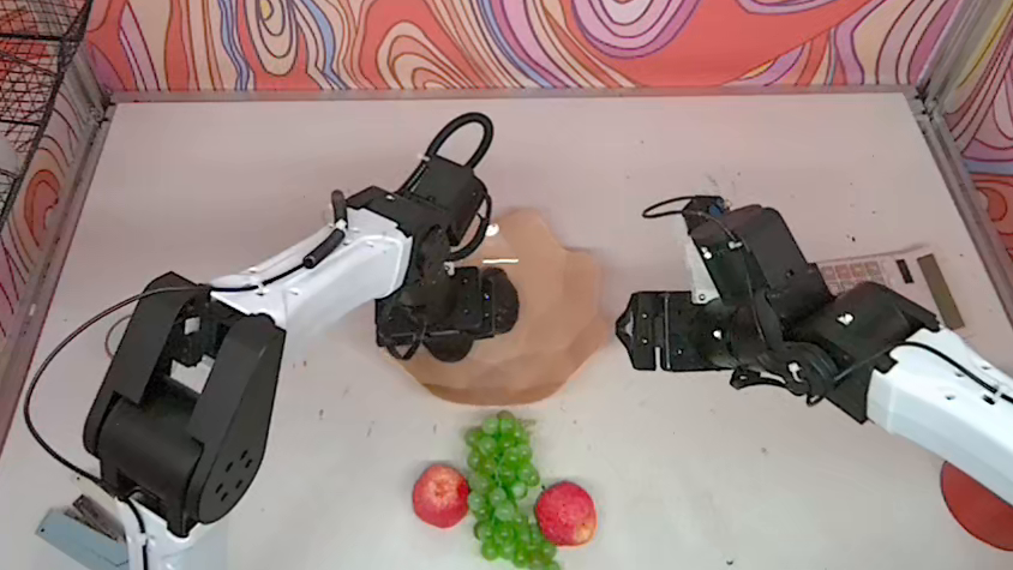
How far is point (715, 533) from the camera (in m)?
0.861
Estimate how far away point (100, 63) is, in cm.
122.5
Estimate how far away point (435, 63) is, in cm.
124.7
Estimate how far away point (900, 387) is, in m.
0.538
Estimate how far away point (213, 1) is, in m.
1.156
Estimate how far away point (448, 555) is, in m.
0.843
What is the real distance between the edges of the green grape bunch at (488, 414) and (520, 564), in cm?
13.9
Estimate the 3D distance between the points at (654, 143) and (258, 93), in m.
0.568
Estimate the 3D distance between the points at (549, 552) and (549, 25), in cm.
67.6
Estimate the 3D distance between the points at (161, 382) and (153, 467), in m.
0.053
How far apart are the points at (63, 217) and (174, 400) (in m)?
0.732
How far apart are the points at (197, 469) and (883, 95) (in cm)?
111.6
